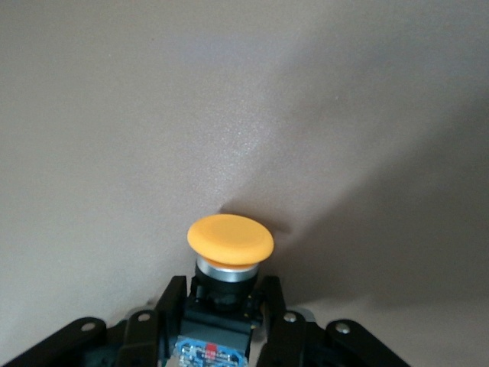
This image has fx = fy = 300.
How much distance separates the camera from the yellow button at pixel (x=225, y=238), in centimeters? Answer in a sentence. The range from the camera to the yellow button at pixel (x=225, y=238) is 12.9 centimeters.
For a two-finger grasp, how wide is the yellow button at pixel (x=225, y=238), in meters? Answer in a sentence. The breadth of the yellow button at pixel (x=225, y=238) is about 0.038 meters.
